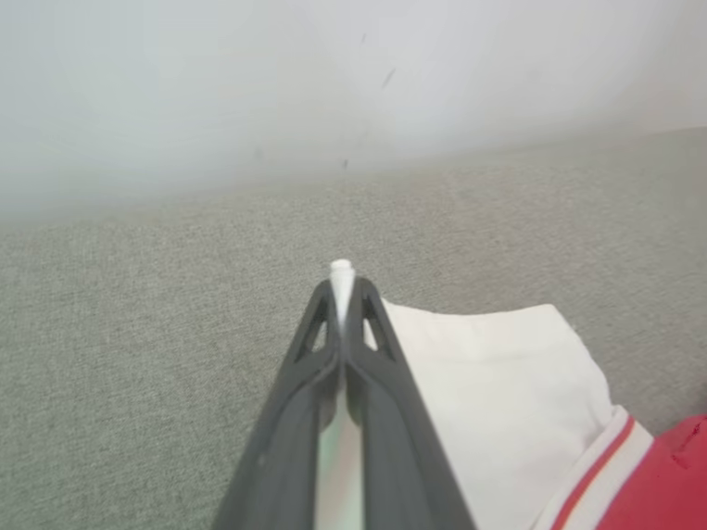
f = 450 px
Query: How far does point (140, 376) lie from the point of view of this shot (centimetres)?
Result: 18.0 centimetres or so.
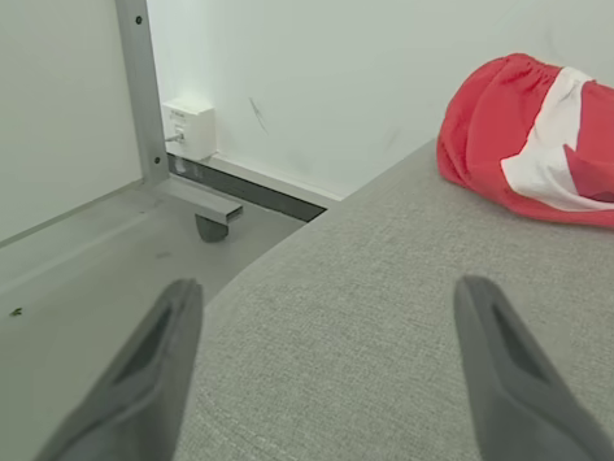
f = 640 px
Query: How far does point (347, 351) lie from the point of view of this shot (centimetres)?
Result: 31.1 centimetres or so.
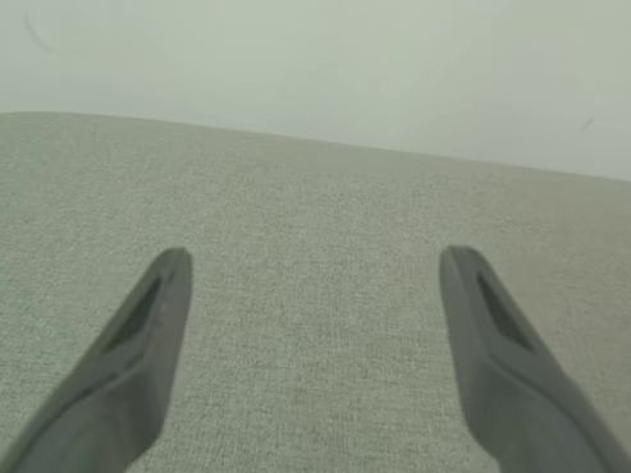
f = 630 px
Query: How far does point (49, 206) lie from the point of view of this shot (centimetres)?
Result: 35.9 centimetres or so.
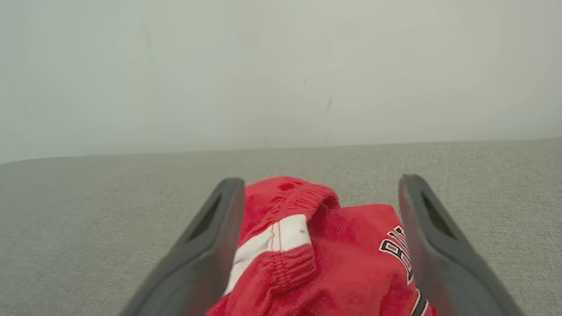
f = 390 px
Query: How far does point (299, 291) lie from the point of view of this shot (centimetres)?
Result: 16.8 centimetres or so.
